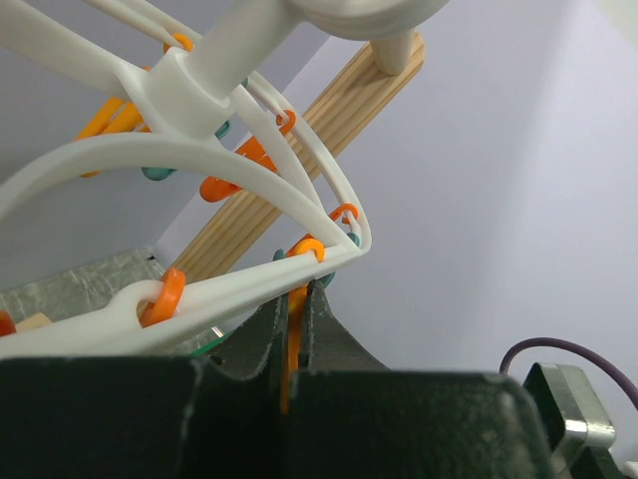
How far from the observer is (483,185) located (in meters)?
0.67

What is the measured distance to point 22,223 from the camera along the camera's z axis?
1.539ft

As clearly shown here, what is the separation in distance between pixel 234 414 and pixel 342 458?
0.081 ft

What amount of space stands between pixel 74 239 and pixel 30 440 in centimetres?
66.3

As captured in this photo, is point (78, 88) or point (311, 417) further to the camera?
point (78, 88)

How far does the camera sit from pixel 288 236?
785 millimetres

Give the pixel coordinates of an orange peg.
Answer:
[293, 329]

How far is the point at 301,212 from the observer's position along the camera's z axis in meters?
0.16

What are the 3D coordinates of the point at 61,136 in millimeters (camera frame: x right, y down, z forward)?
(-271, -112, 408)

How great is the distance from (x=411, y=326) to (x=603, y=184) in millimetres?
405

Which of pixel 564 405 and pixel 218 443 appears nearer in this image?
pixel 218 443

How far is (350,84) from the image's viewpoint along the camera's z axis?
1.068 feet

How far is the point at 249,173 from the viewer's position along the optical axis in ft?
0.46

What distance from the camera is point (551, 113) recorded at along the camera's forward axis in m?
0.62

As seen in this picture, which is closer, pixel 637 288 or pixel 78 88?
pixel 78 88

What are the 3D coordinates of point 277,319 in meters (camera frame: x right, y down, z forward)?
(-0.010, 0.020, 0.103)

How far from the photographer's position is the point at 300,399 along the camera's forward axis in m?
0.03

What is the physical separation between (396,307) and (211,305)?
2.279 ft
